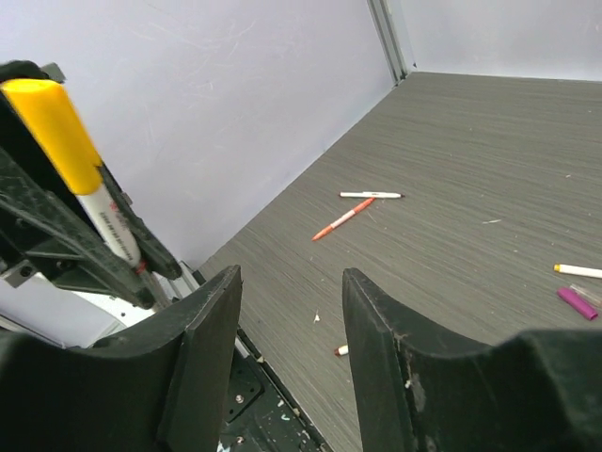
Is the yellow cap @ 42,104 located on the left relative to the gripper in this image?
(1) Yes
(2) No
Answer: 1
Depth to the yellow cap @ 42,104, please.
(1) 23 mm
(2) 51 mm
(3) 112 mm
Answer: 3
